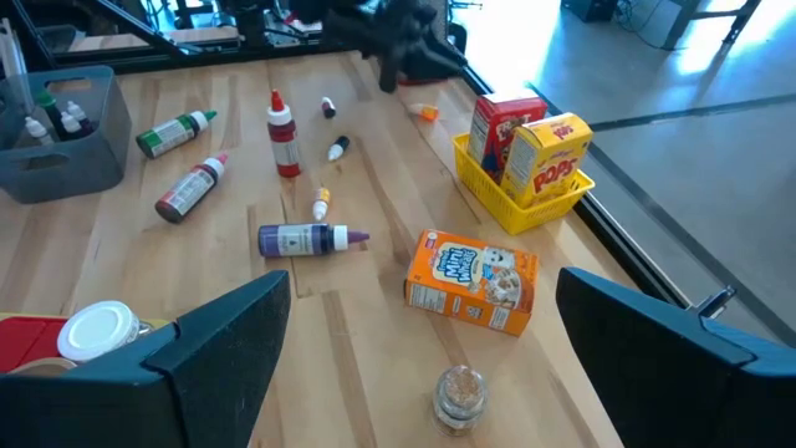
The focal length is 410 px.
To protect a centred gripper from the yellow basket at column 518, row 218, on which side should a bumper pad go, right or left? Right.
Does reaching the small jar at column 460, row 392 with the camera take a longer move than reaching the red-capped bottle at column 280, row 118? No.
